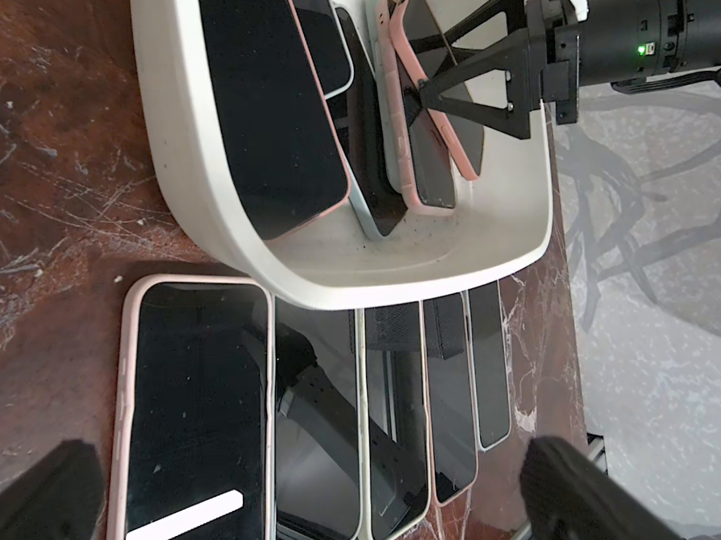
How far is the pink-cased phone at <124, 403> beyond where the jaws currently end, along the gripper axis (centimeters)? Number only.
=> 6.6
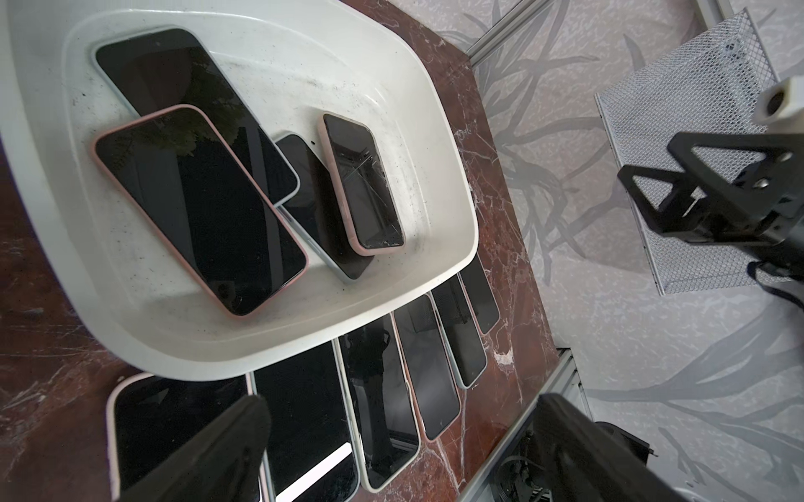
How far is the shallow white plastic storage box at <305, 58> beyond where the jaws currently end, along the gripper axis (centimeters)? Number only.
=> 30.7
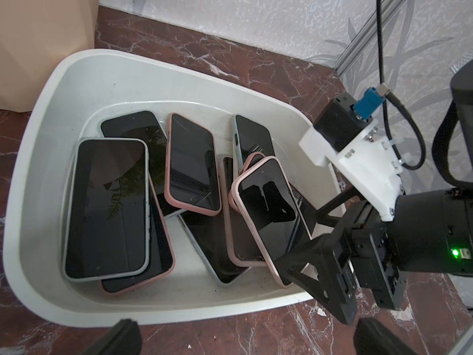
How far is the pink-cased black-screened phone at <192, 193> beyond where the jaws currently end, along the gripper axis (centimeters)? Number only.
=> 18.9
